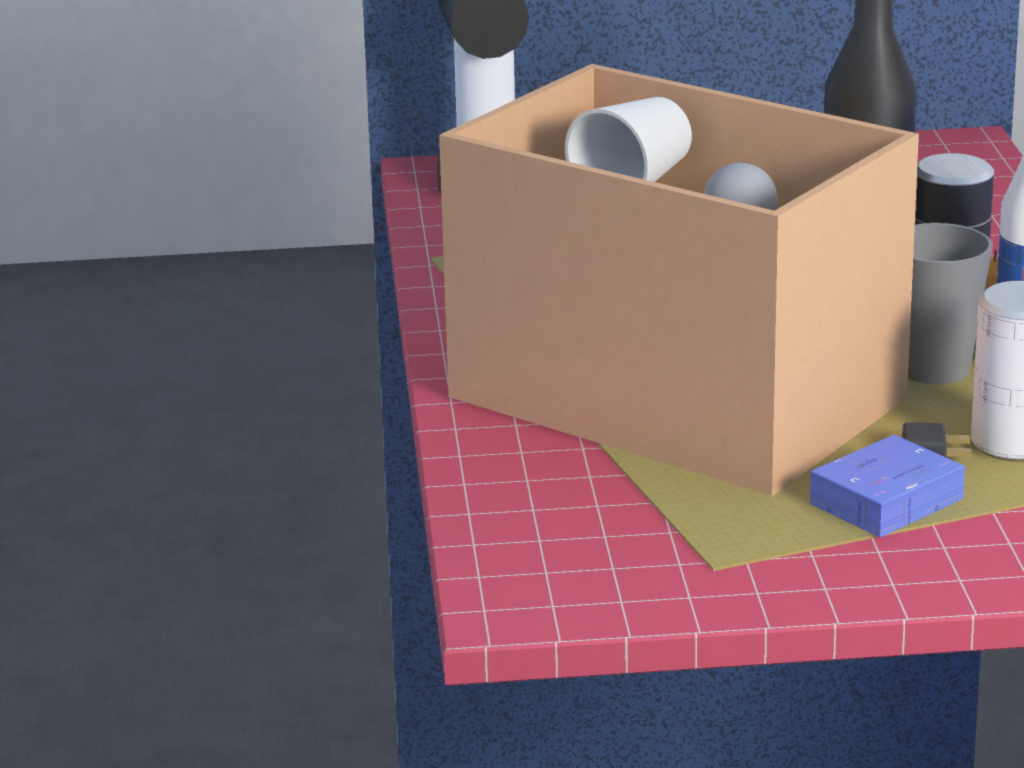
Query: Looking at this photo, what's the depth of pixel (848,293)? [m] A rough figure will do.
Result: 2.0 m
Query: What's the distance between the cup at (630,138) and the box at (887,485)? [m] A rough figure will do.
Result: 0.4 m
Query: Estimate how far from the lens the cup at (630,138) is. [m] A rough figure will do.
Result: 2.1 m
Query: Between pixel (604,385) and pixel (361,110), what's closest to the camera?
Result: pixel (604,385)
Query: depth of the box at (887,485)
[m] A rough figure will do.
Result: 1.9 m
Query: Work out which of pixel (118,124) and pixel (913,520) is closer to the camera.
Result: pixel (913,520)
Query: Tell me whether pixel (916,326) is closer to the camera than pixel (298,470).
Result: yes
